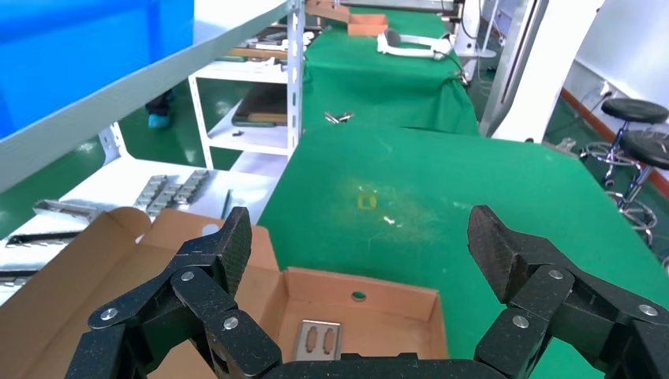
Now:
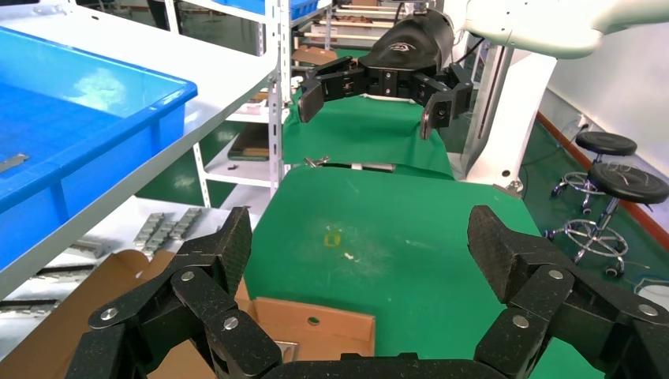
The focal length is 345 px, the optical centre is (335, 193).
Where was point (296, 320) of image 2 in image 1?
[336, 296]
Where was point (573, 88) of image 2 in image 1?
[595, 53]
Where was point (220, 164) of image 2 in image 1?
[224, 130]
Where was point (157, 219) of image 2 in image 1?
[159, 181]
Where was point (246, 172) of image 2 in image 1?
[253, 138]
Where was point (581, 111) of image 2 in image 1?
[605, 78]
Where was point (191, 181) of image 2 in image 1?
[194, 146]
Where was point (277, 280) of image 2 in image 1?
[307, 248]
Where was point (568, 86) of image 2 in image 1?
[591, 52]
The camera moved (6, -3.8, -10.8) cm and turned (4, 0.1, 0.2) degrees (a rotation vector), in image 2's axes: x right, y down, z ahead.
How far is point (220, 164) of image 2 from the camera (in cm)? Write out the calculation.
Same point in image 1: (224, 130)
Lens distortion: small
With the camera's turn undone = (224, 130) rotated by (-4, -0.1, -0.2) degrees = (224, 155)
Parallax in y = 155 - 164 = -9 px, too small to triangulate
Estimated depth ≈ 186.7 cm
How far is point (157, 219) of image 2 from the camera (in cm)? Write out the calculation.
Same point in image 1: (159, 181)
Lens distortion: small
With the camera's turn undone = (159, 181) rotated by (-4, -0.1, -0.2) degrees = (158, 206)
Parallax in y = 206 - 219 = -13 px
Pixels from centre = 206 - 193 = 13 px
Depth = (focal length * move down - pixels from centre * move ahead) / parallax = (345 * (-3.8) - 13 * (-10.8)) / (-13) = (-1311 - (-140.4)) / (-13) = -1170.6 / (-13) = 90.0 cm
